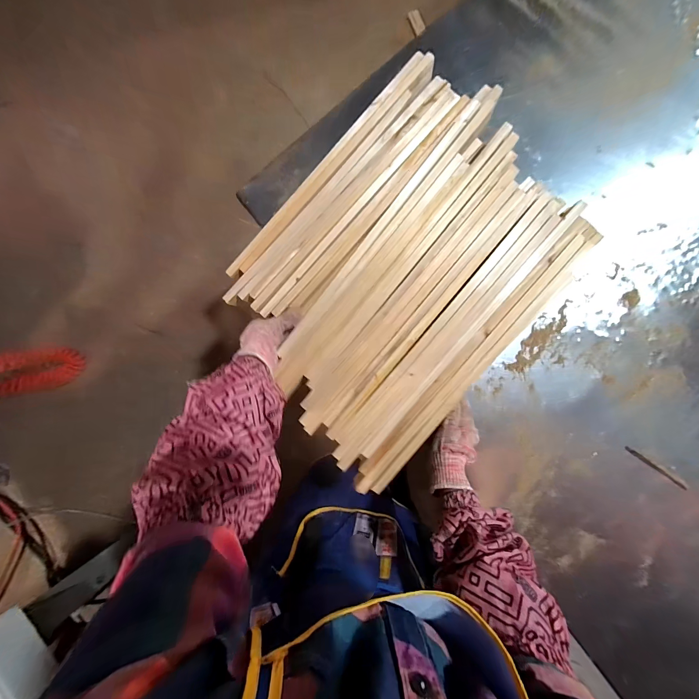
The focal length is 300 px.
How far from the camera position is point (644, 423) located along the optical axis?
0.494 meters

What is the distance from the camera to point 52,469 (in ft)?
4.204

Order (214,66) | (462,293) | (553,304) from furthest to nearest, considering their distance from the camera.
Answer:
(214,66)
(553,304)
(462,293)

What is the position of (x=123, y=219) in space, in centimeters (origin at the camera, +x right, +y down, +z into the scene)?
(-96.2, -55.2, 127.6)

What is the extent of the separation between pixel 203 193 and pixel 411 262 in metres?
1.240

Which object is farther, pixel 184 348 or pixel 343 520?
pixel 184 348

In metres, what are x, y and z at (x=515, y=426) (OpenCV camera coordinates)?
(0.286, 0.132, 0.516)

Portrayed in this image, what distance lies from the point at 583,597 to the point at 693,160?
738 millimetres

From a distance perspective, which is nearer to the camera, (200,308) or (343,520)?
(343,520)

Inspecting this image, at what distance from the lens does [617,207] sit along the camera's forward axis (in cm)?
50.7

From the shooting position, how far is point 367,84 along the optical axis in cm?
54.2

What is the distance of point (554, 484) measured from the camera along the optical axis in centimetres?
50.2

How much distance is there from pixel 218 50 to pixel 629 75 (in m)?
1.434

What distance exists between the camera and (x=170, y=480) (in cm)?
27.4

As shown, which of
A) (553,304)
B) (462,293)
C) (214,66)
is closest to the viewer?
(462,293)

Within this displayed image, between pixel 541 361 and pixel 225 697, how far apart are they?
554mm

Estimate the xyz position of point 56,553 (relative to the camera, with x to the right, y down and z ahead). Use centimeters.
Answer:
(-124.8, 87.0, 128.0)

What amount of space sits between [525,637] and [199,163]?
1.666 m

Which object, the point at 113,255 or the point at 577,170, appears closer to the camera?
the point at 577,170

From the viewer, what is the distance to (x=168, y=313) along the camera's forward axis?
1.352m

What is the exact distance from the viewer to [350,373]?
1.575 ft

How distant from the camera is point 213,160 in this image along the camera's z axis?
1287mm

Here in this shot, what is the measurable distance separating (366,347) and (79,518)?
164.8 centimetres
